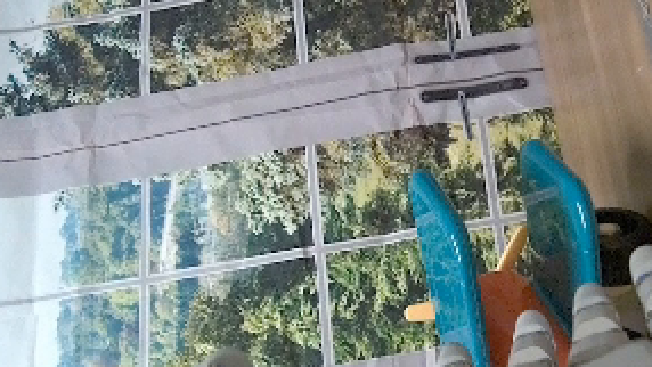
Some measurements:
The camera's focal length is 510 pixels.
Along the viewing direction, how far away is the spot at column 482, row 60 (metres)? Around 0.60 metres.
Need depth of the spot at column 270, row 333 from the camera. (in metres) I'd estimate 0.55 metres.
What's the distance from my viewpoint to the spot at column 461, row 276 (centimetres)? 26 centimetres or so.
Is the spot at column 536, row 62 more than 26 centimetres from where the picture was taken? yes
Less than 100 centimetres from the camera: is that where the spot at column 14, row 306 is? yes
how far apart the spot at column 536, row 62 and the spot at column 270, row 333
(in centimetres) Estimated: 42 centimetres.
